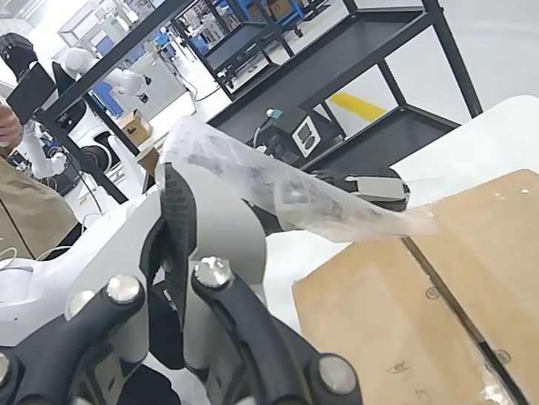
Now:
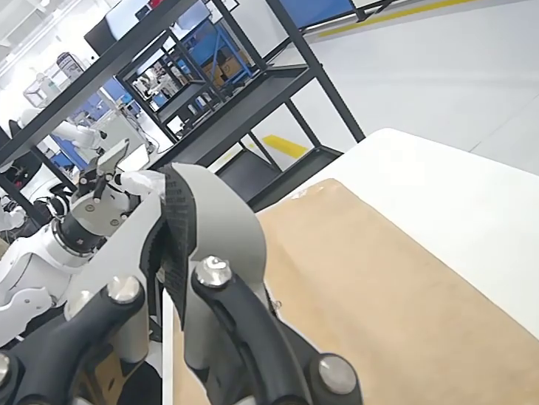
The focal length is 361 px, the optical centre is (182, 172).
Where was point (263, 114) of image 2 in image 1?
[364, 66]
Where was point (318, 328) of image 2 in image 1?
out of view
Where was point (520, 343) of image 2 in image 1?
out of view
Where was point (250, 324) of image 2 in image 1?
on the gripper
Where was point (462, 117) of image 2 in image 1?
out of view
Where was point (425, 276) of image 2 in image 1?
out of view
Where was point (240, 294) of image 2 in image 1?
on the gripper
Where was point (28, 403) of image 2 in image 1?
on the gripper
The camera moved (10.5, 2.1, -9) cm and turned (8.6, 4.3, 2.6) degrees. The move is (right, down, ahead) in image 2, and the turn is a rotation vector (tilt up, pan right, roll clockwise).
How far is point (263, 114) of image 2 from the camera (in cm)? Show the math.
Match in image 1: (364, 66)
Lens distortion: small
Without the rotation = (364, 66) rotated by (-8.6, -4.3, -2.6) degrees = (323, 118)
Disparity in x = 323 - 263 = 60 px
Pixels from centre = 323 - 182 = 141 px
Depth = (focal length × move right - pixels from centre × move ahead) / disparity = (361 × 10.5 - 141 × (-9)) / 60 = (3790.5 - (-1269)) / 60 = 5059.5 / 60 = 84.3 cm
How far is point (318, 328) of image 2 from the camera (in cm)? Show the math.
Match in image 1: out of view, so can't triangulate
Depth by eye ≈ 27.2 cm
